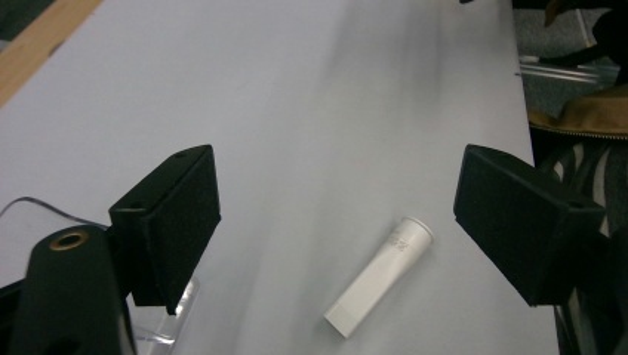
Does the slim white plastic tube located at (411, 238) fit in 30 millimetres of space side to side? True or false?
true
